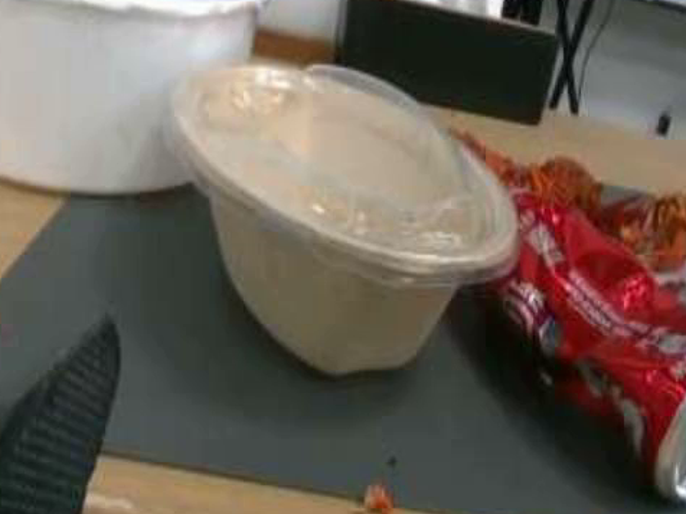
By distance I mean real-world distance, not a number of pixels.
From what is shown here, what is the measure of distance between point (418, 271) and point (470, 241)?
0.036m

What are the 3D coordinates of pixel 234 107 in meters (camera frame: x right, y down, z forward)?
(-0.058, -0.060, 0.376)

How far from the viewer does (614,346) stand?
0.282 meters

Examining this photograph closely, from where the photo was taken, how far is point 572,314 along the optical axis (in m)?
0.304

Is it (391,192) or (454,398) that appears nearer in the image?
(454,398)

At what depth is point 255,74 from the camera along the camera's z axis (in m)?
0.400

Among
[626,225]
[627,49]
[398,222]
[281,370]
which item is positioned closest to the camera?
[398,222]

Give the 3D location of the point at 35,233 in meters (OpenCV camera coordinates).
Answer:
(-0.159, -0.009, 0.362)

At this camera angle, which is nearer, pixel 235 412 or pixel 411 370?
pixel 235 412

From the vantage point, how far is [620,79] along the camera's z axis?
9.543ft

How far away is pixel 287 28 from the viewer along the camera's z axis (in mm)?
793

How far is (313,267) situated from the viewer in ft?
0.881

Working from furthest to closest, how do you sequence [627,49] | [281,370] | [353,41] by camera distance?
[627,49] → [353,41] → [281,370]

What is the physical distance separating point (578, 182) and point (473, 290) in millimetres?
171

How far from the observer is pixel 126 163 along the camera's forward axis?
40.0 cm

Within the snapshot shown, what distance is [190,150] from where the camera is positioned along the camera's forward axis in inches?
11.15

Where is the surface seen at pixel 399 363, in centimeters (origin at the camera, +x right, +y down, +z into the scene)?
(2.5, 3.6, 31.4)

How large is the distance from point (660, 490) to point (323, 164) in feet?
0.674

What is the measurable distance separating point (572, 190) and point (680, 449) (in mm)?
264

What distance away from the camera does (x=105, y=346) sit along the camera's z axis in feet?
0.367

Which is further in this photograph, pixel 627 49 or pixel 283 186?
pixel 627 49

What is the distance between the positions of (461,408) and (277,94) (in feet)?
0.579

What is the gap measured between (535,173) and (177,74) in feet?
0.827
